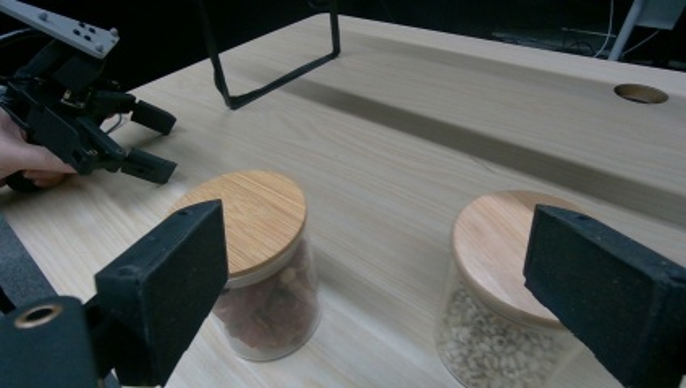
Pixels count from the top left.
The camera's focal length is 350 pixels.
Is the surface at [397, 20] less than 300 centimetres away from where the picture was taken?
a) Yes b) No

a) Yes

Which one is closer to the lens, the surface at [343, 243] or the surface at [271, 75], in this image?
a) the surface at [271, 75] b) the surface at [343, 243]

b) the surface at [343, 243]

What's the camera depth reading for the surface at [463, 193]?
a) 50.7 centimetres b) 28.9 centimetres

b) 28.9 centimetres

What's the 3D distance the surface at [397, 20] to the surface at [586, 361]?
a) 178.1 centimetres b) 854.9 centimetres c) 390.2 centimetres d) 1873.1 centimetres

a) 178.1 centimetres

